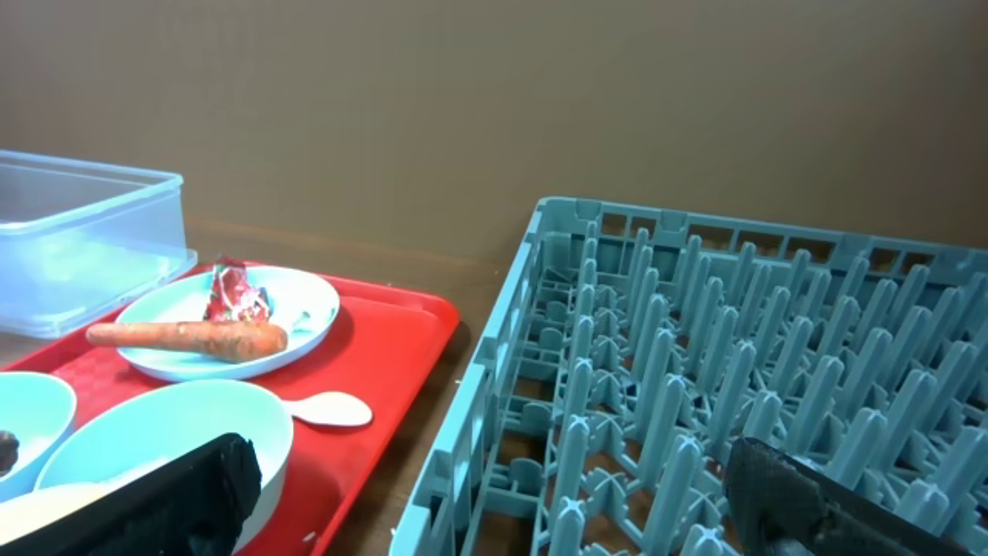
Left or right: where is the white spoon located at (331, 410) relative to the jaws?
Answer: Left.
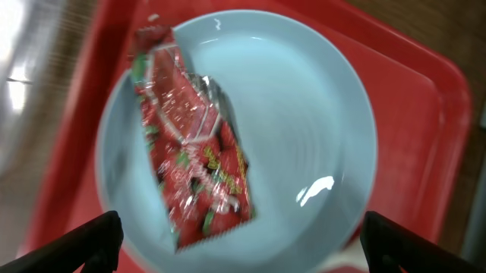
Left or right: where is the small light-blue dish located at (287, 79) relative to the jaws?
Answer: Right.
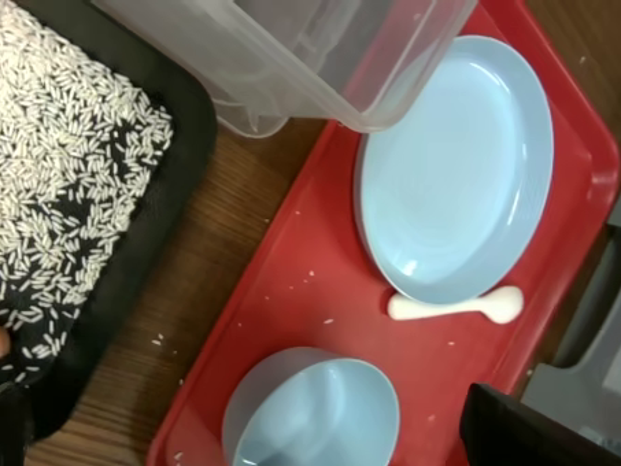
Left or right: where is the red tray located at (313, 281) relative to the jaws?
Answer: Right.
